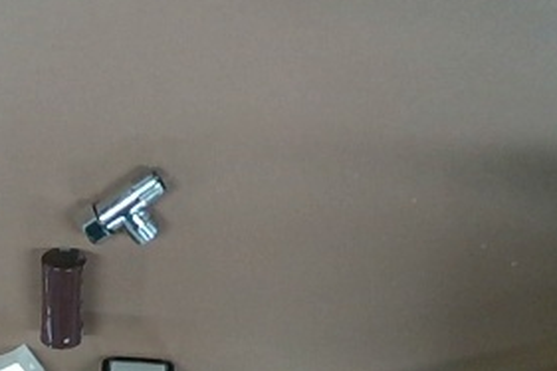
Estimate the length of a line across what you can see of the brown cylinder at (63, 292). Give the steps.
True span ≈ 6.6 cm
Edges: (63, 248), (63, 348)
Span in pixels = 348 - 248 = 100 px
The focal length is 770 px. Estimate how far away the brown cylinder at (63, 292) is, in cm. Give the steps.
Depth = focal length · true span / span in pixels = 770 · 6.6 / 100 = 50.8 cm
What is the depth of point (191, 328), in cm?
53.4
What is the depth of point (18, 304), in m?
0.530
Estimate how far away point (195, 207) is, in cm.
50.5
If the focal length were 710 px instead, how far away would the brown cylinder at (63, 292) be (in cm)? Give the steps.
Depth = focal length · true span / span in pixels = 710 · 6.6 / 100 = 46.9 cm
